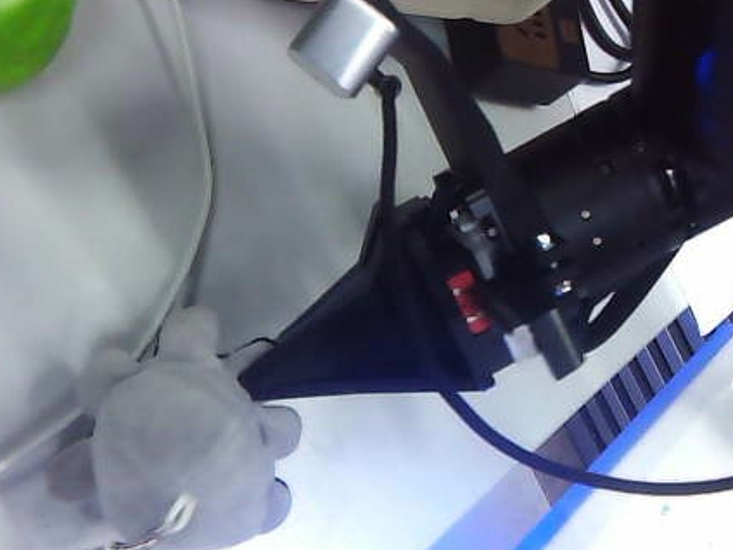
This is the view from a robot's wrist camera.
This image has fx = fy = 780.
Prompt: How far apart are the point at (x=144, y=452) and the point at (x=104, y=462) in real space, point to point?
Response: 14 millimetres

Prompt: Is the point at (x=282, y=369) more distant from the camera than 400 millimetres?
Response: No

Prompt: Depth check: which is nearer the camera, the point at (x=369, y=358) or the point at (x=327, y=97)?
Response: The point at (x=369, y=358)

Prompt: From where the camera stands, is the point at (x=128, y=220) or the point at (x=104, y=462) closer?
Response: The point at (x=104, y=462)

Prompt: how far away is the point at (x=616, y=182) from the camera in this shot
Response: 242 millimetres

